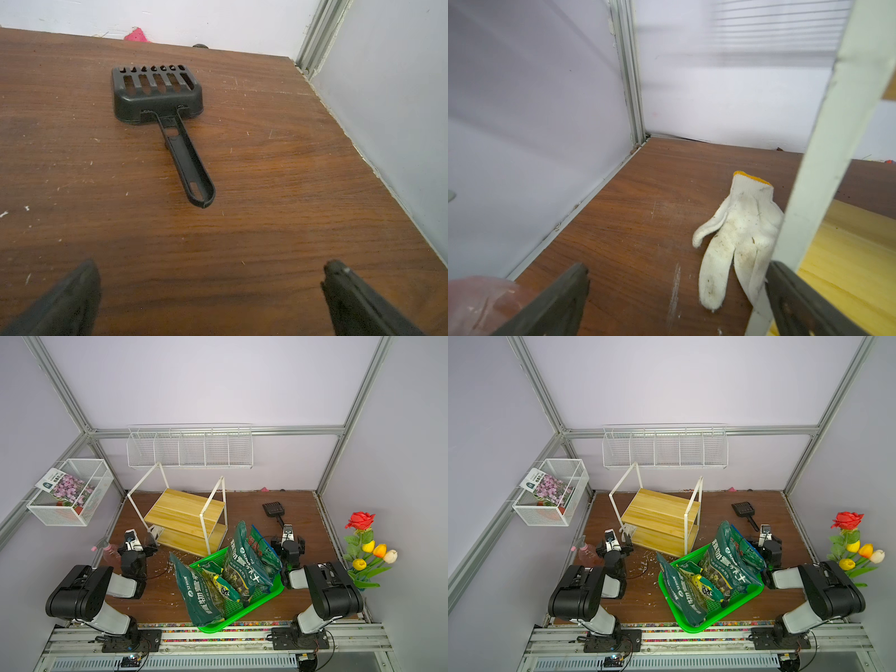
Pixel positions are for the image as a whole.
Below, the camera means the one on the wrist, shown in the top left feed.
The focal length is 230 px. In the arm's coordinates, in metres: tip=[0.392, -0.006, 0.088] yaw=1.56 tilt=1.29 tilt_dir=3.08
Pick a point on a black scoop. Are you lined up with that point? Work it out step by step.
Black scoop: at (160, 94)
Spot straight below the gripper: (190, 324)
Gap right in the image ≈ -0.049 m
Gap up in the image ≈ 0.177 m
Image right, in the arm's axes = (cos(yaw), sin(yaw)) = (cos(1.56), sin(1.56)) = (0.011, 1.000)
Image up, in the arm's axes = (-sin(yaw), cos(yaw)) = (-1.000, 0.011)
Move = gap right · image right + gap up · image up = -0.049 · (0.011, 1.000) + 0.177 · (-1.000, 0.011) = (-0.178, -0.047) m
New position = tip + move = (0.392, -0.006) + (-0.178, -0.047) = (0.214, -0.053) m
Distance to move = √((-0.178)² + (-0.047)²) = 0.184 m
Lined up (within 0.02 m)? 0.184 ≥ 0.02, so no
